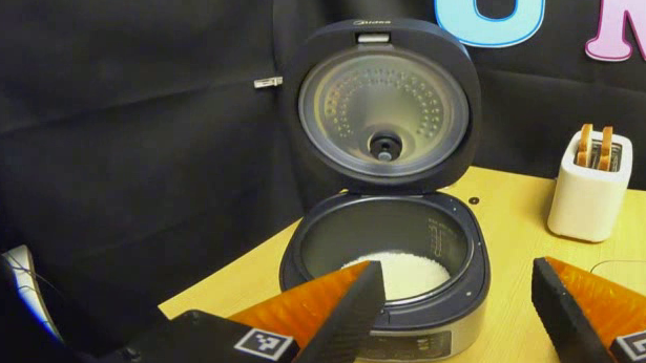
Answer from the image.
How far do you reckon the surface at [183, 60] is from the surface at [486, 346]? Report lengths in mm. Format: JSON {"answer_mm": 929}
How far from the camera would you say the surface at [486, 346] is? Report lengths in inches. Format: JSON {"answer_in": 13.8}
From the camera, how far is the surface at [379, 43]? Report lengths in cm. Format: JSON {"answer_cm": 30.2}
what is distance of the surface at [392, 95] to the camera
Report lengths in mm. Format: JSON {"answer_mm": 365}
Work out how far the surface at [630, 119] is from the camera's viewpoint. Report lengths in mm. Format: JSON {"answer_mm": 488}
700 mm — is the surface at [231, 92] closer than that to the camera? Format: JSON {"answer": false}
